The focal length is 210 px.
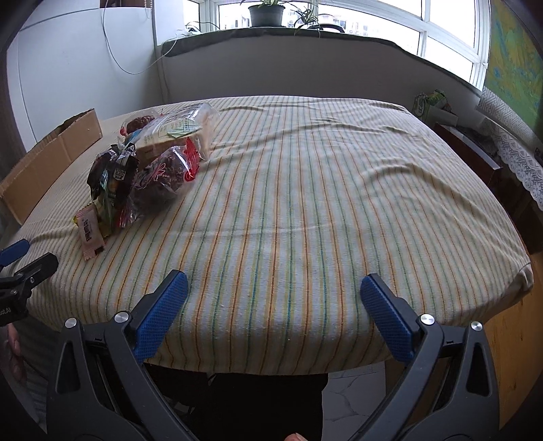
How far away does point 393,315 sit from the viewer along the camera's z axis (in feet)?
0.228

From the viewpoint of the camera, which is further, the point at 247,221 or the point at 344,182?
the point at 344,182

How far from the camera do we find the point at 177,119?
0.601ft

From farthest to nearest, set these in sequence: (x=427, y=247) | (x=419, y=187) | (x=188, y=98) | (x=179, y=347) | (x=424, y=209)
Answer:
(x=188, y=98) > (x=419, y=187) > (x=424, y=209) > (x=427, y=247) > (x=179, y=347)

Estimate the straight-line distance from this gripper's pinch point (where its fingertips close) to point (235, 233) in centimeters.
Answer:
3.5

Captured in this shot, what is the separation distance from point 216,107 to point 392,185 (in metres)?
0.302

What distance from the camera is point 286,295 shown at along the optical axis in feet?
0.341

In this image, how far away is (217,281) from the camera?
0.109 metres

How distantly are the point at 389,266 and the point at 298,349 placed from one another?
0.073 metres

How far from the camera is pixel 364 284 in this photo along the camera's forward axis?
101 mm

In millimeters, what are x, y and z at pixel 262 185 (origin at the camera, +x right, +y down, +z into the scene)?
(-8, -23, 166)

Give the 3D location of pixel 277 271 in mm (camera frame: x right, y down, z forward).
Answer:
(2, 32, 114)

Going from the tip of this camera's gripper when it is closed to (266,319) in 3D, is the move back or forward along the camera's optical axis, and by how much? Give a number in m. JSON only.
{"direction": "back", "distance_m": 0.033}

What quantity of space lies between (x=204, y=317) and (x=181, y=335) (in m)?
0.018

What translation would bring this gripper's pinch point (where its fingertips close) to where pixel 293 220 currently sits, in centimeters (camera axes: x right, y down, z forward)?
(1.3, -3.3, 1.1)

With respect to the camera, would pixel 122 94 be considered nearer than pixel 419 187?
No

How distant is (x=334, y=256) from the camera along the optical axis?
12.0cm

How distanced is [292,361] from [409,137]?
0.320 metres

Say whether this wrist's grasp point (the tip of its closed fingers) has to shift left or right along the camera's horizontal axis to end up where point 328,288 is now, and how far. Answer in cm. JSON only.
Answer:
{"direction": "right", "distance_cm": 2.9}

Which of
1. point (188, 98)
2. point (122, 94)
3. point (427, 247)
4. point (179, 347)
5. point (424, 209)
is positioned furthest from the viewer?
point (188, 98)

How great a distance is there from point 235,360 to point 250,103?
0.363 meters

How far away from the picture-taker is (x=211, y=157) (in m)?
0.198

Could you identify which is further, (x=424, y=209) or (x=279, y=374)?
(x=424, y=209)

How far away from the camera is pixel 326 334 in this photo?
91 millimetres

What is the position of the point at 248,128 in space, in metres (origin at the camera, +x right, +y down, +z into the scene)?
(-0.031, -0.110, 0.251)

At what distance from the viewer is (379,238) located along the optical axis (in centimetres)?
12.8
